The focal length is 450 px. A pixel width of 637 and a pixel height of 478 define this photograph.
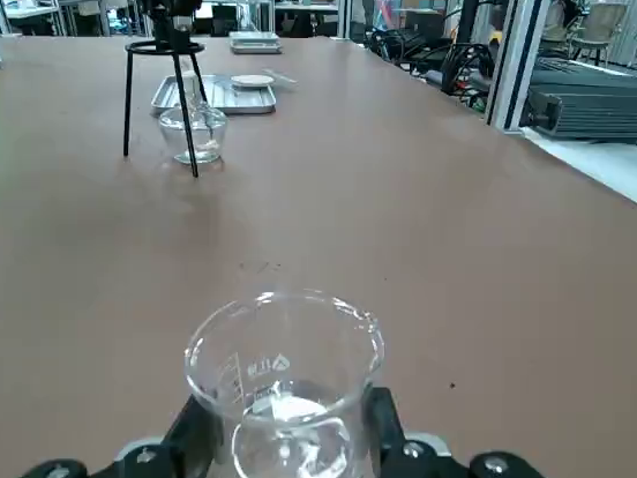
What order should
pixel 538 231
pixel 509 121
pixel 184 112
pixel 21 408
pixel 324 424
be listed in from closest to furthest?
1. pixel 324 424
2. pixel 21 408
3. pixel 538 231
4. pixel 184 112
5. pixel 509 121

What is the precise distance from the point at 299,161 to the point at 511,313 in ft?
1.057

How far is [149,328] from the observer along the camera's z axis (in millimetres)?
277

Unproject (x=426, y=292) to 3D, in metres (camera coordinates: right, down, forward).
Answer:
(0.078, 0.039, 0.321)

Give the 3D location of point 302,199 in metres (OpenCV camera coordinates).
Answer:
(-0.016, -0.040, 0.451)

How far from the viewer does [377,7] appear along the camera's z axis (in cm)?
156.3

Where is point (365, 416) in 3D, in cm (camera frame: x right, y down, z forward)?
(1.5, 5.5, 13.8)

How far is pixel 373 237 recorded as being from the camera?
390mm

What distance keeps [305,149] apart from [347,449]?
47.7 centimetres

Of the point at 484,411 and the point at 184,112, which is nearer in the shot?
the point at 484,411

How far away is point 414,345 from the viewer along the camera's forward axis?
27.3 cm

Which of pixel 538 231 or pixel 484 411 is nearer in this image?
pixel 484 411

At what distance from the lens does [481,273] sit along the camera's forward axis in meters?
0.347

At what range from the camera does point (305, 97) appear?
2.754 ft

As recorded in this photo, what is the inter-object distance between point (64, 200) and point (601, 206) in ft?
1.787

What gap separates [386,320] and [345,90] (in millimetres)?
705

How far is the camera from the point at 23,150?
21.40 inches

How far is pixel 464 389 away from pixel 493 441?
0.109 ft

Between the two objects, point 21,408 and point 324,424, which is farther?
point 21,408

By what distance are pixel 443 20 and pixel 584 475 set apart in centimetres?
150.1

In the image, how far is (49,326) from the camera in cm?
27.5

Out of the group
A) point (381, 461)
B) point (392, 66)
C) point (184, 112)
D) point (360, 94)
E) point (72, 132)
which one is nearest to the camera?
point (381, 461)

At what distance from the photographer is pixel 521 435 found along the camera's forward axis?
0.719ft
